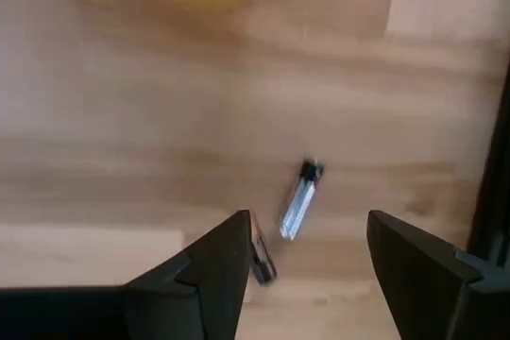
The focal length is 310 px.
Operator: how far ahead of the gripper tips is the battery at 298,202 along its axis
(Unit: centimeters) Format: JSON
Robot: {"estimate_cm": 8.2}
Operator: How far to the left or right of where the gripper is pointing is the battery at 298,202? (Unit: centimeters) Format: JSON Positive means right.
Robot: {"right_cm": -0.2}
